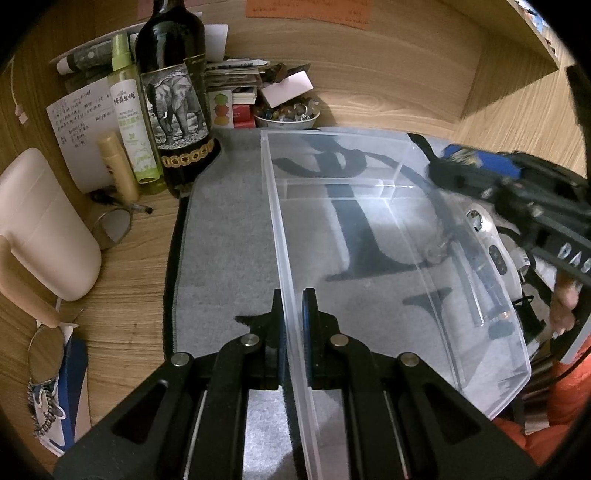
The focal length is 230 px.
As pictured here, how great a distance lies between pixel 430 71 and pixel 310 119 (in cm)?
32.4

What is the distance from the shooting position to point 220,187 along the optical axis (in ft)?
0.788

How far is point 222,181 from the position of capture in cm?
24.4

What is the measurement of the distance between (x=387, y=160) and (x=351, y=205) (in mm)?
65

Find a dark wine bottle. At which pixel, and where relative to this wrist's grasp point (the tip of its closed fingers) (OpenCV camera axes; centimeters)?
[174, 92], offset (-10.7, -16.4, 1.8)

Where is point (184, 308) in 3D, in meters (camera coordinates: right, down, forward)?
(-0.090, 0.057, 0.164)

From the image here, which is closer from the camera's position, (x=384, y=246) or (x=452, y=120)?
(x=384, y=246)

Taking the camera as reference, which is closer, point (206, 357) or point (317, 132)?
point (206, 357)

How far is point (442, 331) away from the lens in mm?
163

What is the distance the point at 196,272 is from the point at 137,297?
0.225ft

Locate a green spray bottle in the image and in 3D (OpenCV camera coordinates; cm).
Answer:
[129,122], at (-18.1, -12.7, 17.4)

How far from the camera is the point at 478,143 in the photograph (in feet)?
1.247

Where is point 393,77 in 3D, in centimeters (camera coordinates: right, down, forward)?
(19.6, -32.2, 33.7)

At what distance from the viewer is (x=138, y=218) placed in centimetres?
22.8

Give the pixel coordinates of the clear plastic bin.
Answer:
[392,155]

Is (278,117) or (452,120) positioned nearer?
(278,117)

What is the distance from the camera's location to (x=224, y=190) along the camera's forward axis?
239 mm

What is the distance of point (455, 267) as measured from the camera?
0.205m

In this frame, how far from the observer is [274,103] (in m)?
0.284

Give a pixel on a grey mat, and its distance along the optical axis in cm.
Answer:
(229, 236), 20.8 cm

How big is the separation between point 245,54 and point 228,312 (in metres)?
0.373
